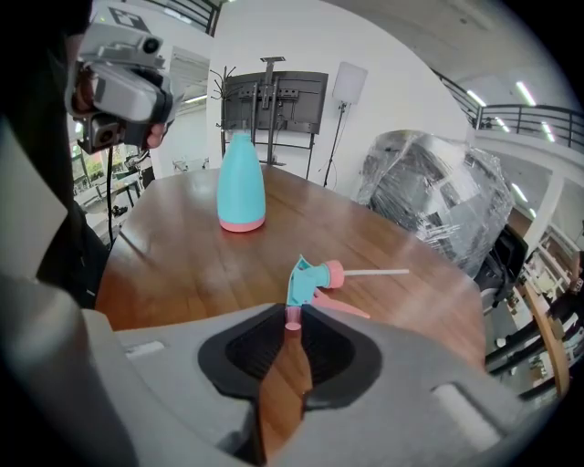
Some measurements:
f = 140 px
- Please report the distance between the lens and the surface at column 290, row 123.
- approximately 118.0 centimeters
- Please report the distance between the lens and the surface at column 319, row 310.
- approximately 9.4 centimeters
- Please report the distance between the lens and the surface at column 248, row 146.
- approximately 16.6 centimeters
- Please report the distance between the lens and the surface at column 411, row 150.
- approximately 29.9 centimeters
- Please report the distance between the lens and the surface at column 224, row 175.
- approximately 17.6 centimeters
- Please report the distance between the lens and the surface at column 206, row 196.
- approximately 30.9 centimeters
